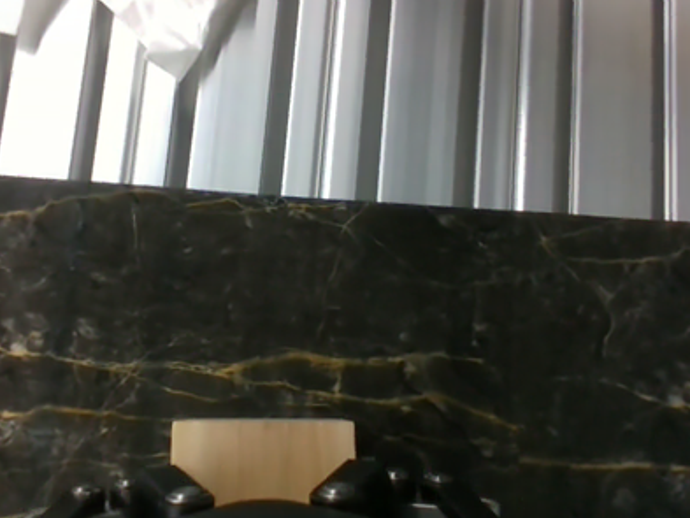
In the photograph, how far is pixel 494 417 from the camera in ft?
1.03

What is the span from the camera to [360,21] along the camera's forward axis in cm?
34.3

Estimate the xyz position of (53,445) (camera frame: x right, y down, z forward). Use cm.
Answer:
(-11.3, 7.2, 29.9)

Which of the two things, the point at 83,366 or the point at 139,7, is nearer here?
the point at 83,366

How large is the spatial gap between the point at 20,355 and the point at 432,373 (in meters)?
0.16

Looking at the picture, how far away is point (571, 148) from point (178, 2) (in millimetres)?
175

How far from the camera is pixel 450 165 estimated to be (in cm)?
33.4

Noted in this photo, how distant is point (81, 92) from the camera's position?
1.077 feet

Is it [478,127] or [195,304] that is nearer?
[195,304]

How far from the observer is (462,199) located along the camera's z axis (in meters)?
0.33

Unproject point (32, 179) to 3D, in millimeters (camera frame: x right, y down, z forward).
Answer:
(-129, -33, 318)

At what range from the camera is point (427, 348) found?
0.32 m

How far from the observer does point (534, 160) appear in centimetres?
33.7

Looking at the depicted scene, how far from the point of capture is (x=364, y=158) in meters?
0.33

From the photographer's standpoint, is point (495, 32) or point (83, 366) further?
point (495, 32)

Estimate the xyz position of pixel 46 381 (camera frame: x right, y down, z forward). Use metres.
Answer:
(-0.117, 0.048, 0.303)

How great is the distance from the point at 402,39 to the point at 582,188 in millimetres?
98

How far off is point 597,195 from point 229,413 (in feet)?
0.57

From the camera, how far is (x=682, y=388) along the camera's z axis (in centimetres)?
32.2

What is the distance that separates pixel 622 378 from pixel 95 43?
0.26 m

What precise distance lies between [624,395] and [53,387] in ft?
0.73
